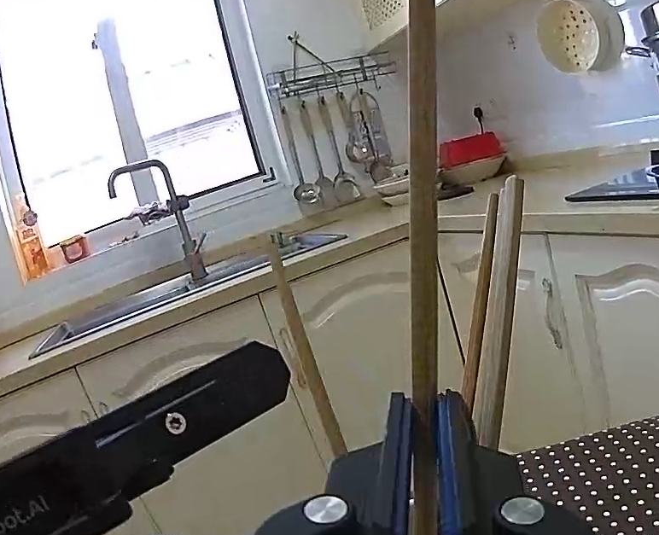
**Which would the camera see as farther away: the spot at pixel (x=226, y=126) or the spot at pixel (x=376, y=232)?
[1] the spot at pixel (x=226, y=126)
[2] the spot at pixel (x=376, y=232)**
[1]

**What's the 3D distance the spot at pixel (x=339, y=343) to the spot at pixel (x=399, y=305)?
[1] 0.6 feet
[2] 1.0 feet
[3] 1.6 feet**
[1]

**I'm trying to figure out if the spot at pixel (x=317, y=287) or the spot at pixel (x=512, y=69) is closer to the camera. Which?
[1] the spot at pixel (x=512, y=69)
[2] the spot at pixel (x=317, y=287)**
[2]

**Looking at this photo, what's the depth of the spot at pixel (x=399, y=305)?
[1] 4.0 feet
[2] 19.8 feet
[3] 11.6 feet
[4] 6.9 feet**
[1]

